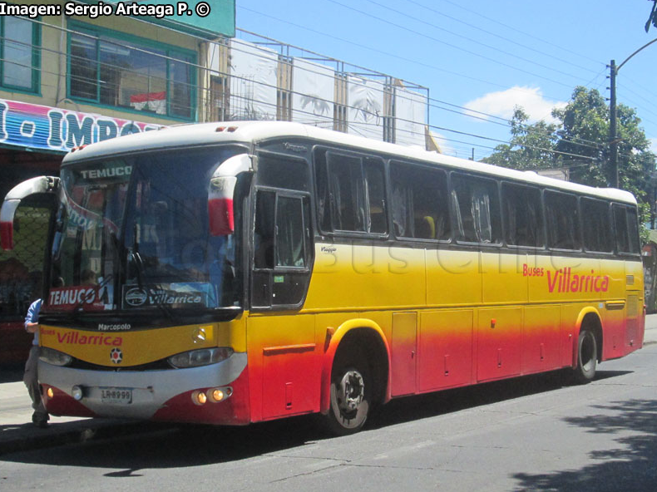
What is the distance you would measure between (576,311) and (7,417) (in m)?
9.46

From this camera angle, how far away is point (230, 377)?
8.35 metres

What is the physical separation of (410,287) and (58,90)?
8646 millimetres

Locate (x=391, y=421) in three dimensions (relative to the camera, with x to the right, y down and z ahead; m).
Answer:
(0.80, 2.25, 11.45)

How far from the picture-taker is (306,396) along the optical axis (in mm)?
9295

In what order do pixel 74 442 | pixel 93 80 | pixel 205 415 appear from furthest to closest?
pixel 93 80, pixel 74 442, pixel 205 415

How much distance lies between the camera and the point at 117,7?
1723cm

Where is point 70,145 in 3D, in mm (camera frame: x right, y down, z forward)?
(-4107, -1594, 14244)

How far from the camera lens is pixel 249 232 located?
8.62 metres

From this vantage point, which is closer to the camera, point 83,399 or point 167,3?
point 83,399

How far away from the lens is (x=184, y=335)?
8.40 meters

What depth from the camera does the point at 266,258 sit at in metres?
8.83

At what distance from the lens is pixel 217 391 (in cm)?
832

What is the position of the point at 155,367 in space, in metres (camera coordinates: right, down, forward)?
(-1.63, 1.15, 8.47)

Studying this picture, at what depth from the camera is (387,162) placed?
10987mm

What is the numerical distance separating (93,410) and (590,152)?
153 ft

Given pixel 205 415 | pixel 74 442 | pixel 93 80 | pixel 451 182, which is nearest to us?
pixel 205 415

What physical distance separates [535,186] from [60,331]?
8.14 metres

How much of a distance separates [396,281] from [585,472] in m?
3.71

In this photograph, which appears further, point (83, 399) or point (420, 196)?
point (420, 196)

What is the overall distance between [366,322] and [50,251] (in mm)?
3573

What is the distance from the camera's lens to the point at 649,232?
4728cm

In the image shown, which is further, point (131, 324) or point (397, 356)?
point (397, 356)
